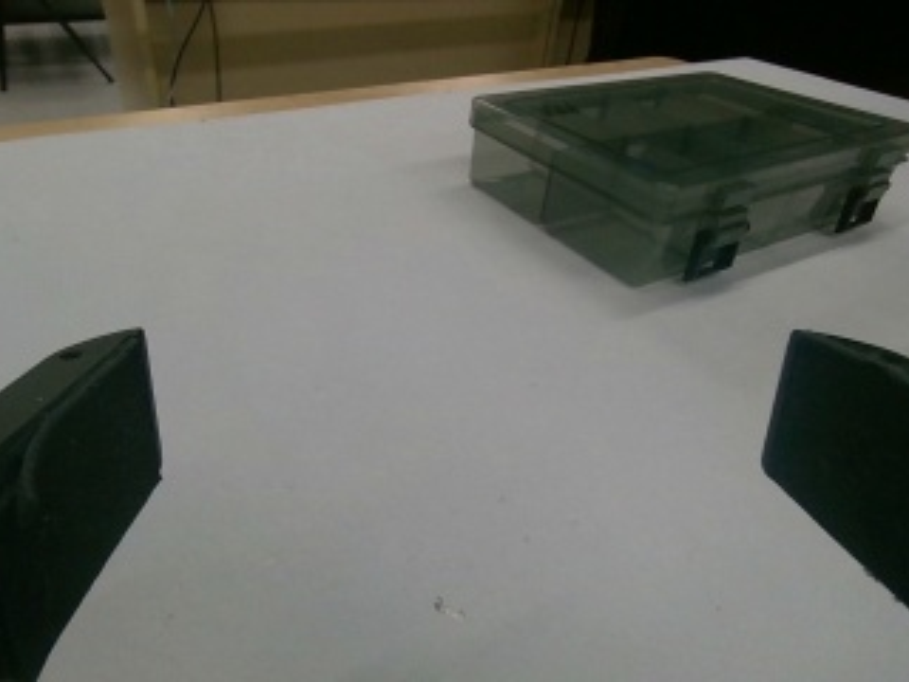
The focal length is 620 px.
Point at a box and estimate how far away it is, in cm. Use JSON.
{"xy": [671, 171], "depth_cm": 25.4}
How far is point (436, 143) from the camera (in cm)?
40.4
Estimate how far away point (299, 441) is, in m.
0.188
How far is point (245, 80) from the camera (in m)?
1.548
